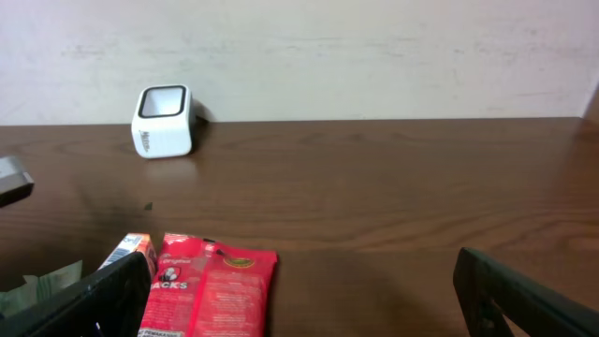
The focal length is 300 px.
Q: how far is pixel (370, 311) from pixel (278, 320) in real life
Give it in m.
A: about 0.078 m
Q: From where this photo was taken, how far away is pixel (370, 311)? Give it in m.
A: about 0.258 m
Q: How far is pixel (504, 197) from me, looking through this camera? Give it in m.
A: about 0.385 m
Q: Between pixel (84, 308) and pixel (93, 151), which is nearer the lens?
A: pixel (84, 308)
